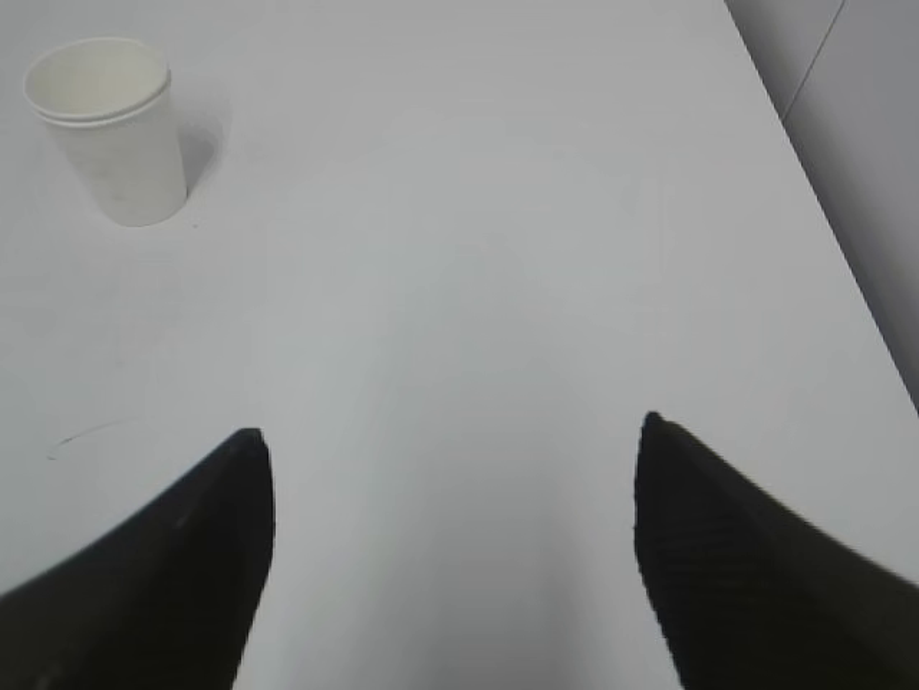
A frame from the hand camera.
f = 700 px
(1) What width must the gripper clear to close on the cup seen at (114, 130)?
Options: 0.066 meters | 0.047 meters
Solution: 0.066 meters
